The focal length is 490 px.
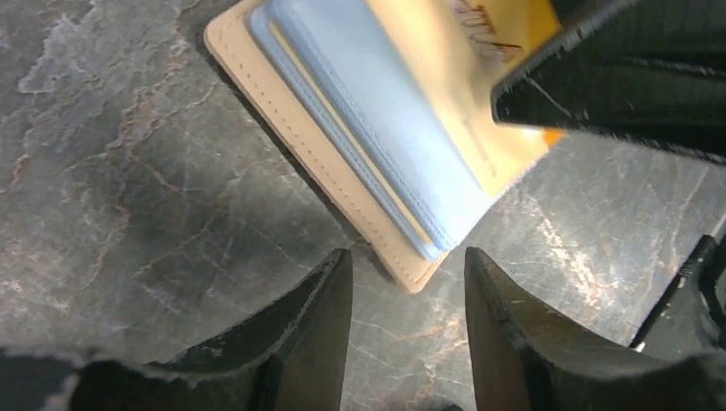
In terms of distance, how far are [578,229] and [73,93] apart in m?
0.190

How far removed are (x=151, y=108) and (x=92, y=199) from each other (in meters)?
0.027

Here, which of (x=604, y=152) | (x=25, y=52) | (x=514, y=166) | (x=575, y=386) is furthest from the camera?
(x=604, y=152)

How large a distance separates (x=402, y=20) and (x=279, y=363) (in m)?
0.103

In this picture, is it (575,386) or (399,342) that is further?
(399,342)

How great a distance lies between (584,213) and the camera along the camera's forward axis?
0.683ft

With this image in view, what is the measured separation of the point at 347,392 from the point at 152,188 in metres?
0.093

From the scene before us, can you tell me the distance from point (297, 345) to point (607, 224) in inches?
7.31

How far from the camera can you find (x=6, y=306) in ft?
0.410

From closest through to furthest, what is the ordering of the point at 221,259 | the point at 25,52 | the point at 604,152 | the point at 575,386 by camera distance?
the point at 575,386 < the point at 25,52 < the point at 221,259 < the point at 604,152

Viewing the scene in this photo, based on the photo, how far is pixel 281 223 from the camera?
15.0 cm

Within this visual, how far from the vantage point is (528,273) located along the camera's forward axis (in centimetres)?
19.9

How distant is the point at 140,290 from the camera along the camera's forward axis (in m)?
0.137

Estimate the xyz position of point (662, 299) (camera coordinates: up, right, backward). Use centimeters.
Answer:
(-5.2, 16.4, -24.9)

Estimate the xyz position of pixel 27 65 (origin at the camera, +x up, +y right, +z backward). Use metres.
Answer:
(0.032, -0.077, -0.119)

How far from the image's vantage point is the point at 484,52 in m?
0.154

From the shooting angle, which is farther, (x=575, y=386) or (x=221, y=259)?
(x=221, y=259)

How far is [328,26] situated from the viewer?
12.7 cm

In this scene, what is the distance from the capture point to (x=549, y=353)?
2.78 inches

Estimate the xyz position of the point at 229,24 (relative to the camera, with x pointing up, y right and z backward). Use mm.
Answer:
(48, -35, -132)

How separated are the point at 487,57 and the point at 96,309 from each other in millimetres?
135

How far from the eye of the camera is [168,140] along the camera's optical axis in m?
0.134
